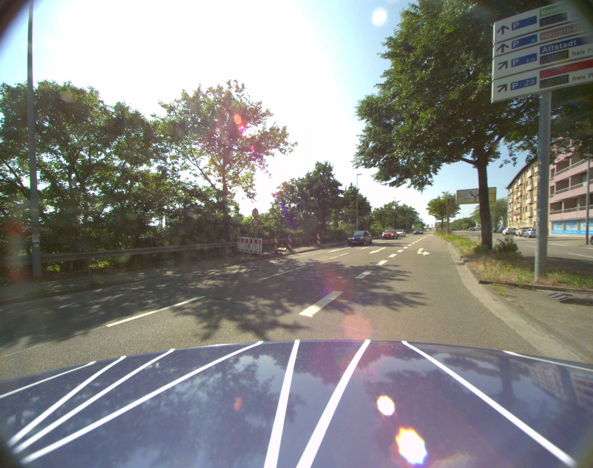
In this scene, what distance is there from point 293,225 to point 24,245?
743 inches

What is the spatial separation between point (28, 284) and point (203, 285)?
538 cm

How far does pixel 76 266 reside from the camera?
773 cm

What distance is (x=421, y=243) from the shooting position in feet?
72.2

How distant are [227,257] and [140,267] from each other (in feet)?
13.9

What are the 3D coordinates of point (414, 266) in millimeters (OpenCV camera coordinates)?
(5330, 1357, 9500)

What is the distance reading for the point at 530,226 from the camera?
4344 centimetres

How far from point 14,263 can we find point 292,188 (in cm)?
2070

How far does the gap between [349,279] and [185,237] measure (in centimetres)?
904

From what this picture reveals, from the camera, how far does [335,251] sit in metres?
16.7

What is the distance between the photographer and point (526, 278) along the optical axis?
6.06 m

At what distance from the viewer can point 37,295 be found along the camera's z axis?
5717mm

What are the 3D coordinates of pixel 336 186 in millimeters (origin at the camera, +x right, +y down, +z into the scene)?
(4861, -6299, 26255)

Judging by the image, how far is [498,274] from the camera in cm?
672

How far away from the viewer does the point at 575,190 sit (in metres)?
26.3

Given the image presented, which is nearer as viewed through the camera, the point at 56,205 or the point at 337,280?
the point at 337,280

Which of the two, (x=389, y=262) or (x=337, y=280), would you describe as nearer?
(x=337, y=280)

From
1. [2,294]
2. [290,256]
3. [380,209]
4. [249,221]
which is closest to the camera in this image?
[2,294]

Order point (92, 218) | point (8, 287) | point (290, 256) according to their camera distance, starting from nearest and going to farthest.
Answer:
point (8, 287) < point (92, 218) < point (290, 256)

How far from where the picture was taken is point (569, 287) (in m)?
5.08

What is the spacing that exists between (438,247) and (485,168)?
854 cm

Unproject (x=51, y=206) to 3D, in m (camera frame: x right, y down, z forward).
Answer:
(-10.33, -1.27, 8.73)

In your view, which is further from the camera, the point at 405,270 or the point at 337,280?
the point at 405,270
